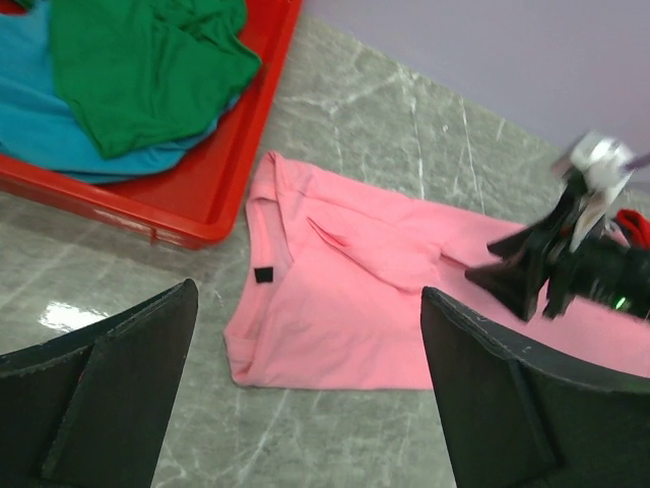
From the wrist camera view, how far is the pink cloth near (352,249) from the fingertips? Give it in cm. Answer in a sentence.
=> The pink cloth is located 30.5 cm from the end effector's fingertips.
